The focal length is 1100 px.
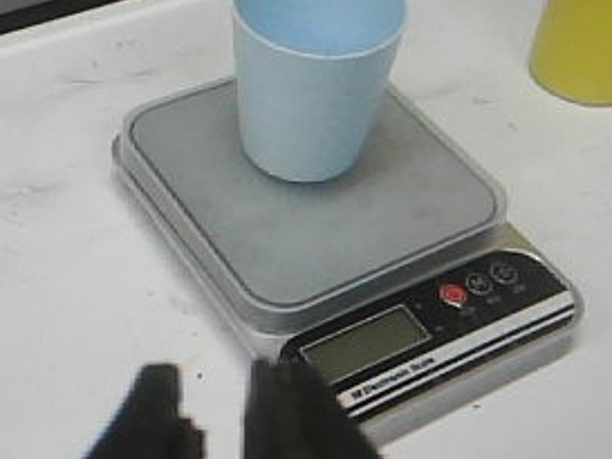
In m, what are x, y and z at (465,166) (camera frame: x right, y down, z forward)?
(0.075, -0.030, 0.525)

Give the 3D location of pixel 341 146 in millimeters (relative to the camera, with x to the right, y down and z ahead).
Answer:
(16, -37, 488)

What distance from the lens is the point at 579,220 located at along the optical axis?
0.559 m

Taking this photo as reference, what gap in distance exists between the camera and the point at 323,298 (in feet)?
1.510

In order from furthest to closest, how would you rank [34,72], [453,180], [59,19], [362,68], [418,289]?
[59,19]
[34,72]
[453,180]
[418,289]
[362,68]

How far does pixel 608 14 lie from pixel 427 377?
0.240 m

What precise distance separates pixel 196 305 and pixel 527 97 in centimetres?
24.4

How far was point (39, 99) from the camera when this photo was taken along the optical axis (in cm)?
58.5

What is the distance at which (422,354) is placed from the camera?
464 millimetres

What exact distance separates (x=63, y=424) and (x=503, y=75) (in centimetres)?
33.4

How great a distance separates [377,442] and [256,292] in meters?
0.078

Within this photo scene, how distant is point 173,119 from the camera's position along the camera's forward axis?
1.726ft

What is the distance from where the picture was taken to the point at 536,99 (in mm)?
627

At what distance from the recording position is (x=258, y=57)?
1.468 feet

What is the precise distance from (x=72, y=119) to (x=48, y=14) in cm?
10.8

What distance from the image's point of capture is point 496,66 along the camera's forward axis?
2.118 ft

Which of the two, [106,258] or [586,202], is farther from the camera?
[586,202]

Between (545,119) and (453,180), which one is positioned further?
(545,119)

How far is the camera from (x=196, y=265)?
0.488m

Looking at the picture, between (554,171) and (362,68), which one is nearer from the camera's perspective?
(362,68)

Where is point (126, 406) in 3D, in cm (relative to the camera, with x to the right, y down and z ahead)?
(-1.8, 1.8, 10.9)

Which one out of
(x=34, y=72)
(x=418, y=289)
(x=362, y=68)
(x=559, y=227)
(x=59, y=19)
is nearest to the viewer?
(x=362, y=68)

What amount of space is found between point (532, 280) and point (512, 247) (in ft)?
0.069
